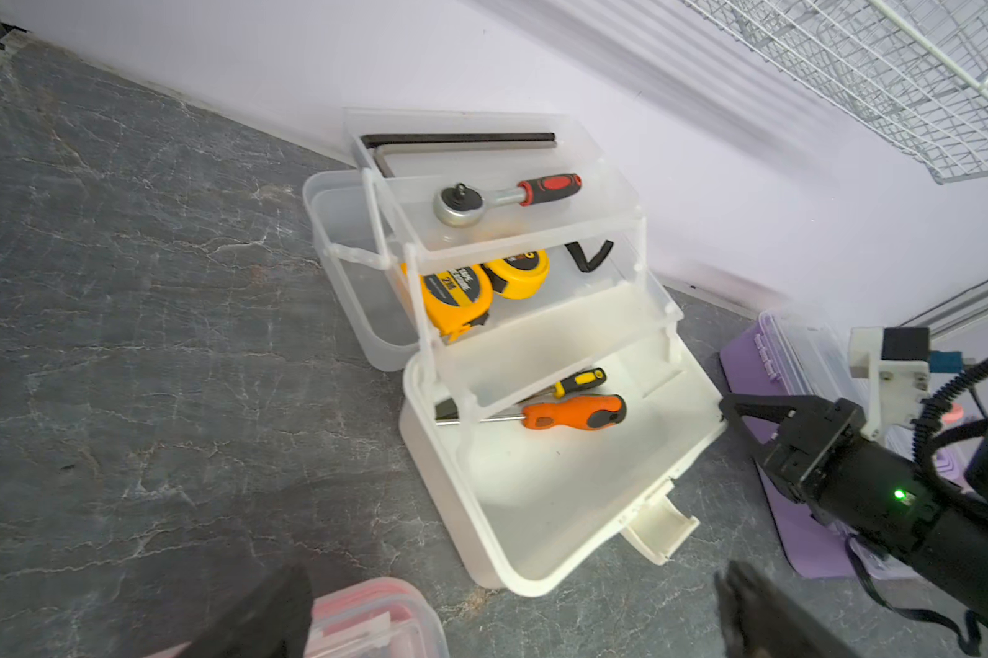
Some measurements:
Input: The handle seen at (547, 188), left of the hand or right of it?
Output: From what I can see, right.
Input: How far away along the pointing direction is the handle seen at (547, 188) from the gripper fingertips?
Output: 26.9 centimetres.
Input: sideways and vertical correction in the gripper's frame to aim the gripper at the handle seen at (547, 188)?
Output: Shift 3.3 centimetres right and 4.9 centimetres up.
